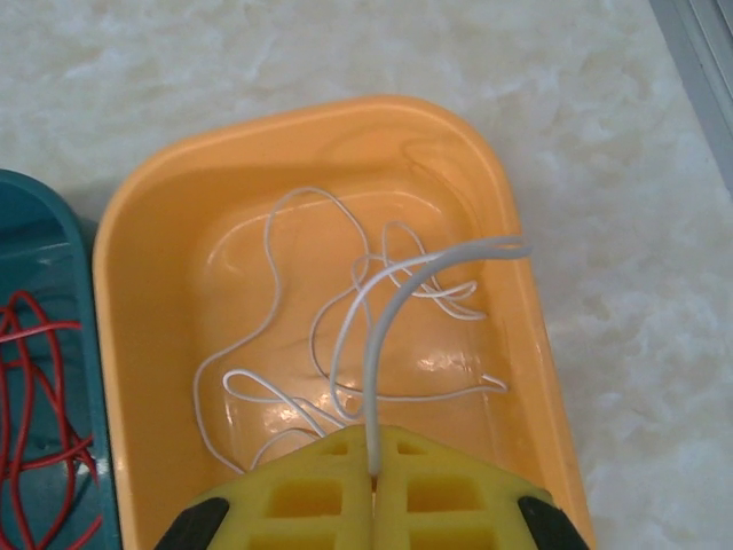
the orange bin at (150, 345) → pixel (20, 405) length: 10.6 centimetres
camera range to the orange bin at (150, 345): 19.3 centimetres
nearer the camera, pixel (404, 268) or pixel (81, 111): pixel (404, 268)
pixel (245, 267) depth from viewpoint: 23.4 centimetres
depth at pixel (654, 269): 21.8 centimetres
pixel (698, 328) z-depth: 21.3 centimetres
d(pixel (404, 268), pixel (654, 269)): 12.2 centimetres
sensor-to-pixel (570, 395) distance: 21.5 centimetres
